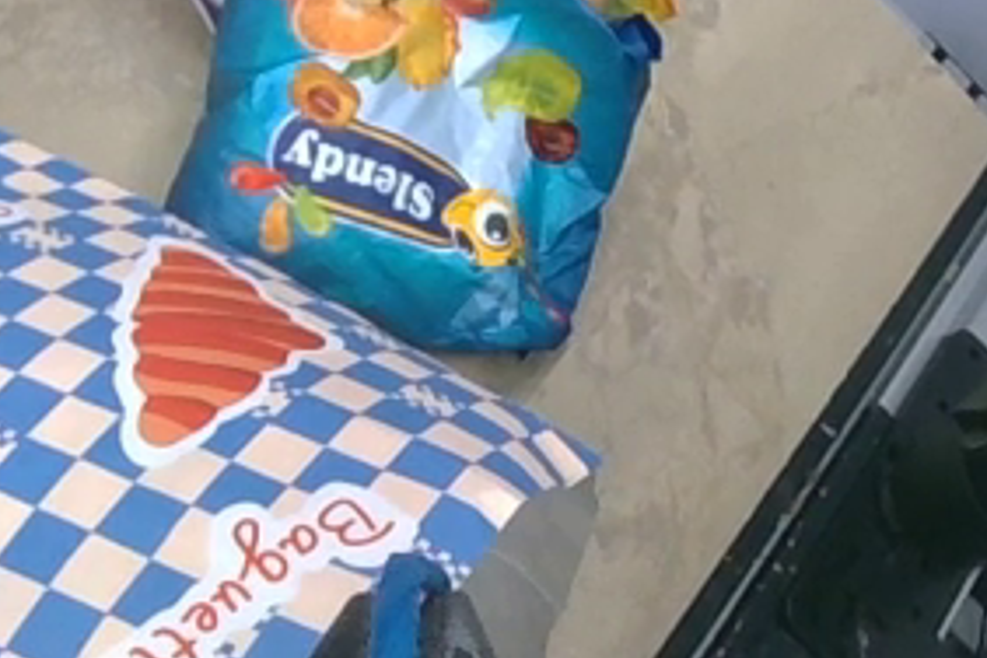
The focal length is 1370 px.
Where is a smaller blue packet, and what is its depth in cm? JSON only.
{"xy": [411, 141], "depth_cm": 52.7}
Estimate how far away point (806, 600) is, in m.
0.60
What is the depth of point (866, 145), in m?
0.72
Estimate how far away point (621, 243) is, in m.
0.63
